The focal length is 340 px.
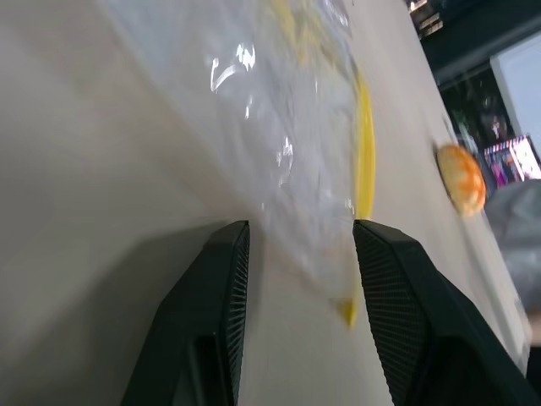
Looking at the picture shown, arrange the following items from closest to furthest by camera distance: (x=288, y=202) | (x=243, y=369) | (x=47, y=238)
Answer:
(x=47, y=238), (x=243, y=369), (x=288, y=202)

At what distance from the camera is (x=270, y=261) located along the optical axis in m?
0.108

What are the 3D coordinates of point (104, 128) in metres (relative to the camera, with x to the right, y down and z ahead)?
(-0.040, -0.018, 0.079)

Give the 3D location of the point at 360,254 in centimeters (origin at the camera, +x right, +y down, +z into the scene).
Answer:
(3.0, 1.6, 11.3)

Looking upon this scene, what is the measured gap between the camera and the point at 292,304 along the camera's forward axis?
0.110 m

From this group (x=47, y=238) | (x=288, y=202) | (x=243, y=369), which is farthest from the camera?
(x=288, y=202)

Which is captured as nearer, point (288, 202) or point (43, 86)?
point (43, 86)

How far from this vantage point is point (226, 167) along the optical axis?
103mm

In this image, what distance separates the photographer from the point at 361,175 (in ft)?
0.606

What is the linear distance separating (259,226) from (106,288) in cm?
5.0

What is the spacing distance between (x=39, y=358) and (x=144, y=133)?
0.054m

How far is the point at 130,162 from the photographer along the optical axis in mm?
81

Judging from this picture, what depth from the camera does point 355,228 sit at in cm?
11.5

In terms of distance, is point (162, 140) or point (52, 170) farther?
point (162, 140)

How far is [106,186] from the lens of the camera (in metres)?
0.075

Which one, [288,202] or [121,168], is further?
[288,202]

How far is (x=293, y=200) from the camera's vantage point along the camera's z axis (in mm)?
122

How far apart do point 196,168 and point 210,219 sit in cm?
1.5

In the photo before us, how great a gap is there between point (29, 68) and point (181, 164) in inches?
1.52

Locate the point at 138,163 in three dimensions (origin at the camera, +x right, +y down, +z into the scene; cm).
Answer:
(-3.3, -1.1, 8.3)

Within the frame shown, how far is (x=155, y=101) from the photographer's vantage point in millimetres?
90

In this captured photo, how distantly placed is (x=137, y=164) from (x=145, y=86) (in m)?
0.023
